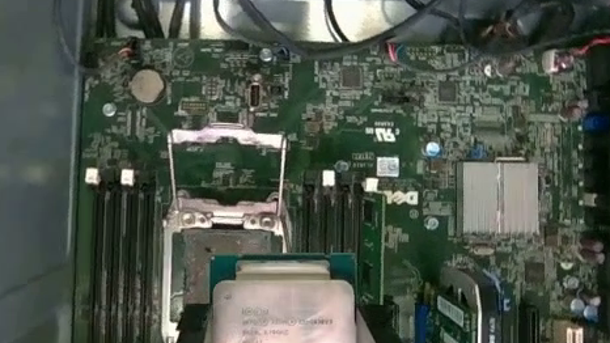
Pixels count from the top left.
Find the true width of the silver heatsink.

4.7 centimetres

Compute the depth of the silver heatsink in camera coordinates.

29.9 centimetres

